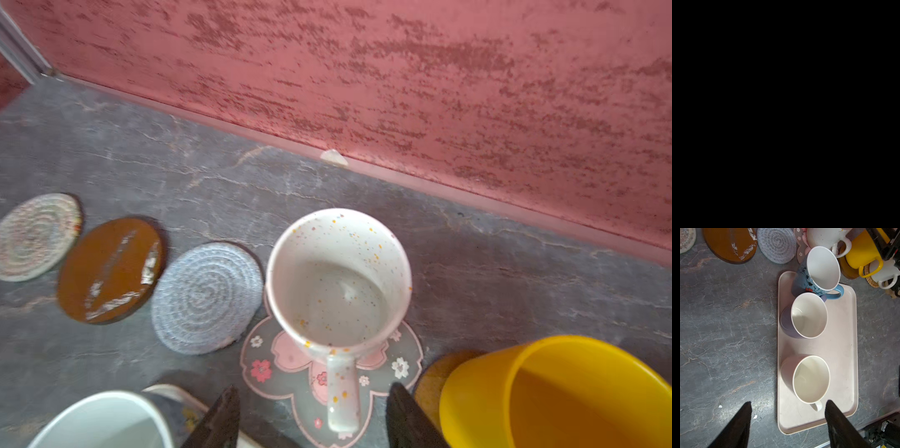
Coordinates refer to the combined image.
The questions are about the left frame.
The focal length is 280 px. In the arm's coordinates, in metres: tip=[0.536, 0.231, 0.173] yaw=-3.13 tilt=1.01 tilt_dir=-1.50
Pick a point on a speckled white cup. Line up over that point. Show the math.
Speckled white cup: pixel (340, 281)
Spot straight below the gripper: (326, 416)
Offset right in the image ≈ 0.016 m
Offset up in the image ≈ 0.106 m
Image right, in the arm's axes = (cos(yaw), sin(yaw)) = (cos(-3.13), sin(-3.13)) = (-1.000, -0.012)
Image up, in the arm's axes = (-sin(yaw), cos(yaw)) = (0.012, -1.000)
Move = offset right × image right + offset up × image up = 0.016 × (-1.000, -0.012) + 0.106 × (0.012, -1.000) = (-0.015, -0.106) m
New position = tip + move = (0.536, 0.231) + (-0.015, -0.106) = (0.521, 0.125) m
Distance to move = √((-0.015)² + (-0.106)²) = 0.107 m
Lined up to begin with (within 0.02 m)? 0.107 ≥ 0.02, so no
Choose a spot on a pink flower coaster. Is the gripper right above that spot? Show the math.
Pink flower coaster: pixel (290, 368)
Spot straight below the gripper: (326, 416)
Offset right in the image ≈ -0.030 m
Offset up in the image ≈ 0.034 m
Image right, in the arm's axes = (cos(yaw), sin(yaw)) = (cos(-3.13), sin(-3.13)) = (-1.000, -0.012)
Image up, in the arm's axes = (-sin(yaw), cos(yaw)) = (0.012, -1.000)
Move = offset right × image right + offset up × image up = -0.030 × (-1.000, -0.012) + 0.034 × (0.012, -1.000) = (0.030, -0.034) m
New position = tip + move = (0.536, 0.231) + (0.030, -0.034) = (0.566, 0.197) m
Distance to move = √(0.030² + (-0.034)²) = 0.045 m
Lined up (within 0.02 m)? 0.045 ≥ 0.02, so no
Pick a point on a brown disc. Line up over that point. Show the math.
Brown disc: pixel (427, 384)
Spot straight below the gripper: (326, 416)
Offset right in the image ≈ 0.081 m
Offset up in the image ≈ 0.020 m
Image right, in the arm's axes = (cos(yaw), sin(yaw)) = (cos(-3.13), sin(-3.13)) = (-1.000, -0.012)
Image up, in the arm's axes = (-sin(yaw), cos(yaw)) = (0.012, -1.000)
Move = offset right × image right + offset up × image up = 0.081 × (-1.000, -0.012) + 0.020 × (0.012, -1.000) = (-0.081, -0.021) m
New position = tip + move = (0.536, 0.231) + (-0.081, -0.021) = (0.455, 0.210) m
Distance to move = √((-0.081)² + (-0.021)²) = 0.084 m
Lined up to begin with (within 0.02 m)? 0.084 ≥ 0.02, so no
